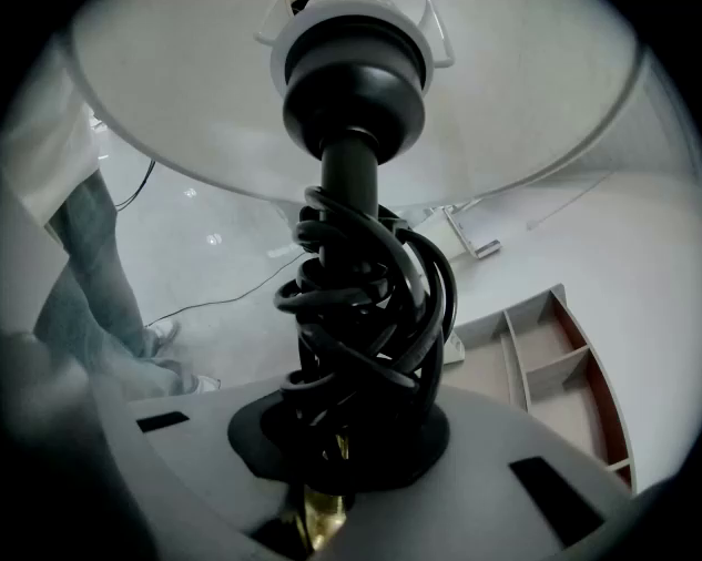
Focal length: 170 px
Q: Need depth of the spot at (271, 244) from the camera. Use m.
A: 1.092 m
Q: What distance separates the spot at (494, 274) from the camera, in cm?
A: 99.1 cm
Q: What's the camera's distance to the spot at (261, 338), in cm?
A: 89.2 cm
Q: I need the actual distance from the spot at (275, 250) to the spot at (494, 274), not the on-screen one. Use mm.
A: 1562 mm
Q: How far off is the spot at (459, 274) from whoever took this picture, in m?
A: 1.351 m
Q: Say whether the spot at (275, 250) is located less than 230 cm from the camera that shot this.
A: yes
